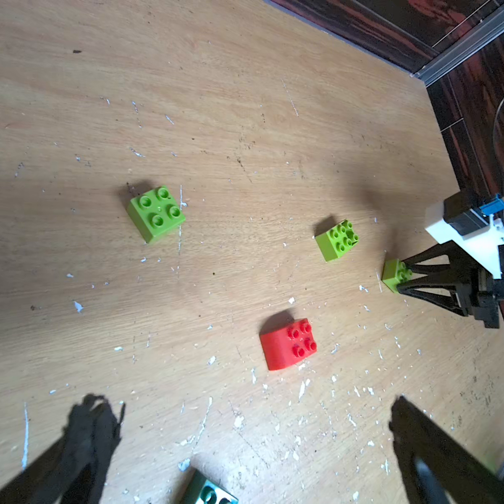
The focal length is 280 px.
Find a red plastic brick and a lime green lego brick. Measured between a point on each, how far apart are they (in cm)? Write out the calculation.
Red plastic brick: pixel (287, 345), depth ≈ 25.8 cm
Lime green lego brick: pixel (153, 211), depth ≈ 22.1 cm
Difference across the image ≈ 15.5 cm
Depth difference = 25.8 - 22.1 = 3.7 cm
Straight-line distance = √(difference across the image² + depth difference²) = √(15.5² + 3.7²) = 15.9 cm
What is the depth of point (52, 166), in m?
0.208
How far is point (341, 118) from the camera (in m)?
0.437
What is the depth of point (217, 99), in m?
0.311
